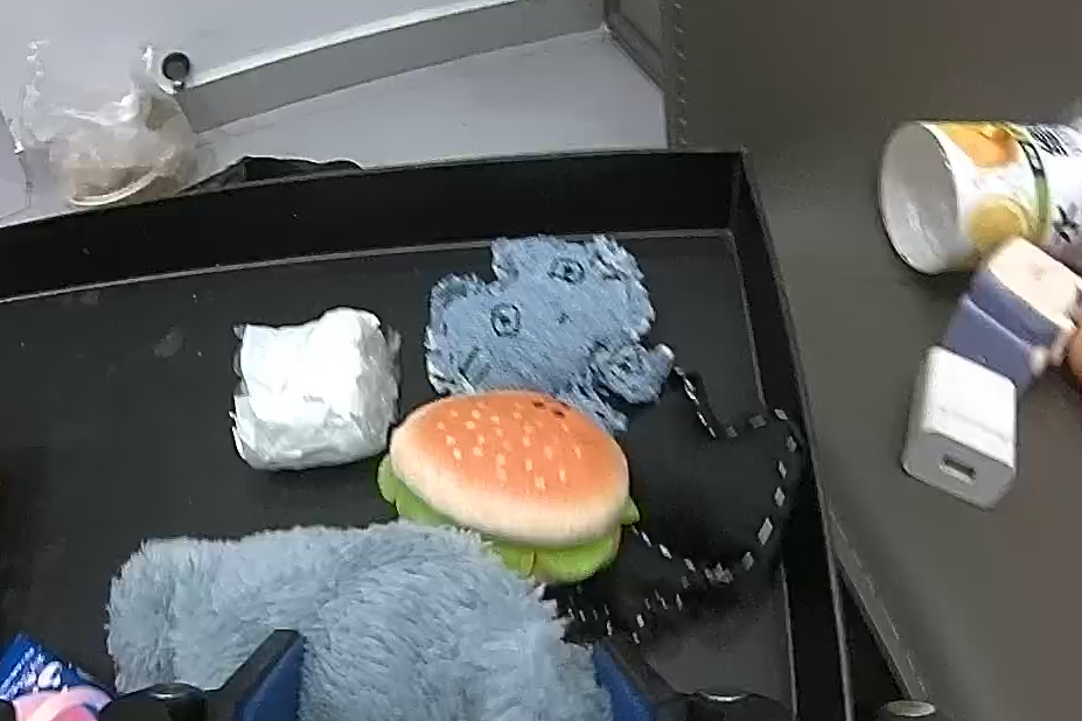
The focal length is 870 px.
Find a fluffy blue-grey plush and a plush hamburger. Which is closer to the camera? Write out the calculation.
Fluffy blue-grey plush: pixel (399, 678), depth: about 12.9 cm
Plush hamburger: pixel (504, 468), depth: about 18.9 cm
Depths: 12.9 < 18.9
Closer: fluffy blue-grey plush
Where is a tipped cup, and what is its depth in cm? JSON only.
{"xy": [1010, 188], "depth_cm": 26.8}
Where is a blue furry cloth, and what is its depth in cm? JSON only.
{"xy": [539, 319], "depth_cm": 23.0}
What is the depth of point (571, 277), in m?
0.236
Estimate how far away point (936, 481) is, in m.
0.249
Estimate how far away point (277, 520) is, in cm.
23.2
